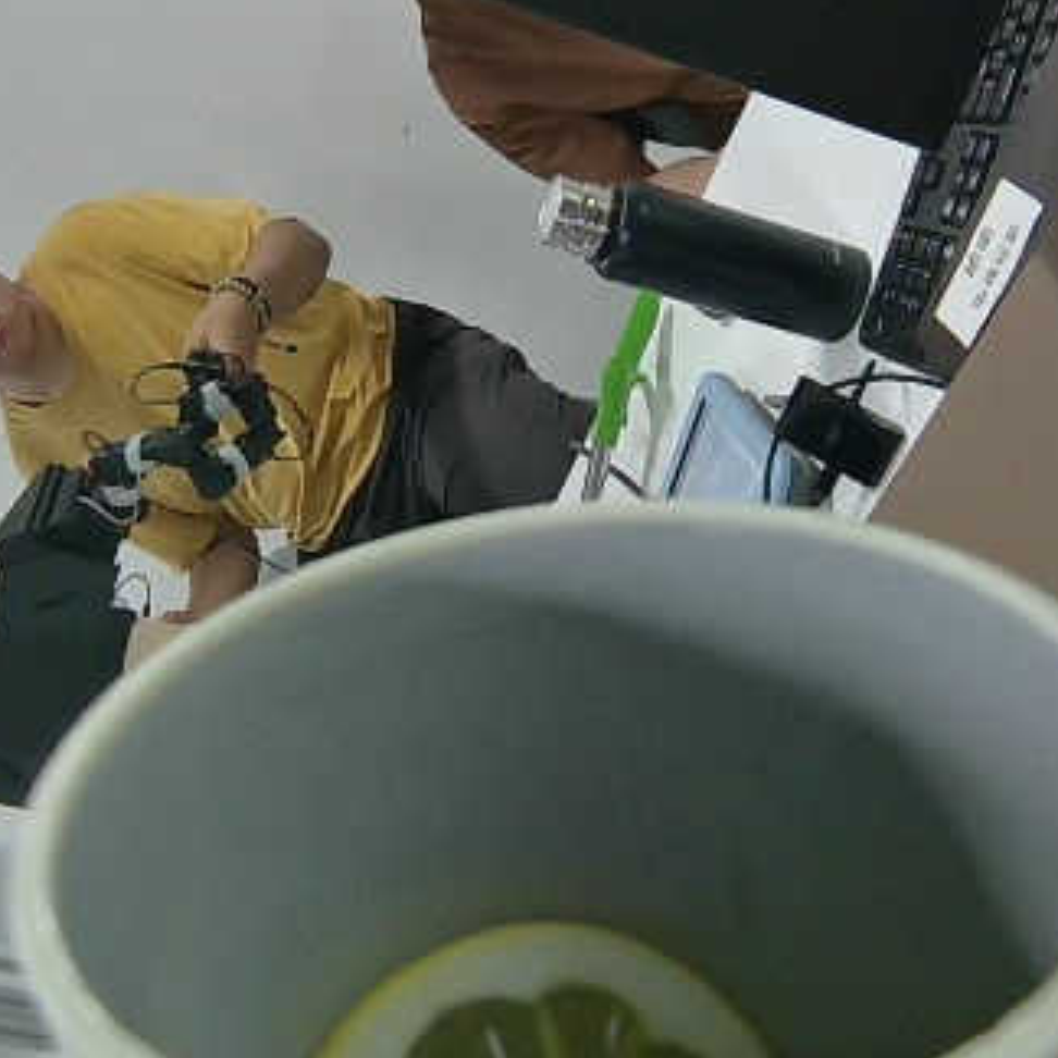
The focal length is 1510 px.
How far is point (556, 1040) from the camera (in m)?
0.150
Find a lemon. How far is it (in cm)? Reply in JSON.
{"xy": [540, 1049], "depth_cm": 14.9}
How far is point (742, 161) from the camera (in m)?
1.347
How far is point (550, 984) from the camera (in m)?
0.156
